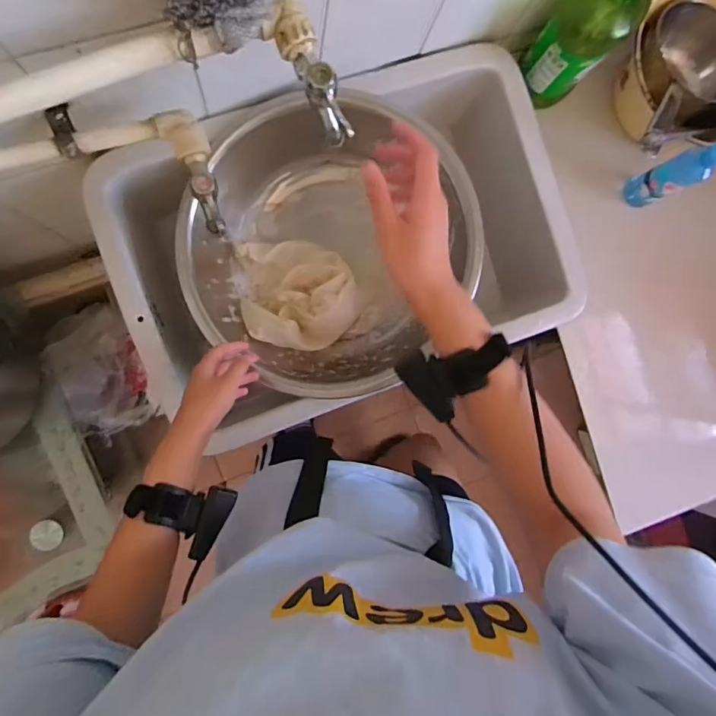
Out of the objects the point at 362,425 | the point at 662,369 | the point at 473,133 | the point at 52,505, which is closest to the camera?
the point at 473,133

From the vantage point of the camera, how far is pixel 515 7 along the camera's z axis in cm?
63.6

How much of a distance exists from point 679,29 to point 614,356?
856 mm

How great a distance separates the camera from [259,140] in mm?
612

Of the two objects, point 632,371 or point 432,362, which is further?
point 632,371

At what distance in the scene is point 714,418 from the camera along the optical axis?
1153 millimetres

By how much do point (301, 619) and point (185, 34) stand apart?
0.45 meters

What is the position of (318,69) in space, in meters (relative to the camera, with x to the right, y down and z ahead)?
(-0.032, -0.238, 0.405)

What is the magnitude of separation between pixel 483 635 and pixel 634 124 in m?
0.76

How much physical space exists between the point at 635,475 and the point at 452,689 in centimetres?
136.3

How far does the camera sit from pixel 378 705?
24.5 cm

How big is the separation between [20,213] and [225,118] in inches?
15.36

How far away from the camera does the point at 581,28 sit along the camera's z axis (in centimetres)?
62.9

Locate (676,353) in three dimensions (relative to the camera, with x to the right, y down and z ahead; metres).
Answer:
(0.788, -0.010, 1.216)

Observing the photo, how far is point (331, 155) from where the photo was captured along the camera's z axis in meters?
0.60

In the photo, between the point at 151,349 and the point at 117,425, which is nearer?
the point at 151,349

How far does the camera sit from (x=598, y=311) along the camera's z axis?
1.39 m

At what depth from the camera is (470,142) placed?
2.589 feet

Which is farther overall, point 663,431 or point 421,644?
point 663,431

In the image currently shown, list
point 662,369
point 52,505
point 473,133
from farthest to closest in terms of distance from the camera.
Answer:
point 662,369
point 52,505
point 473,133

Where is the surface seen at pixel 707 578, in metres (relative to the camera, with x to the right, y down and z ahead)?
(0.239, 0.151, 0.336)

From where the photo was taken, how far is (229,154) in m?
0.62

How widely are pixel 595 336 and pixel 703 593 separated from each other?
1.22 meters
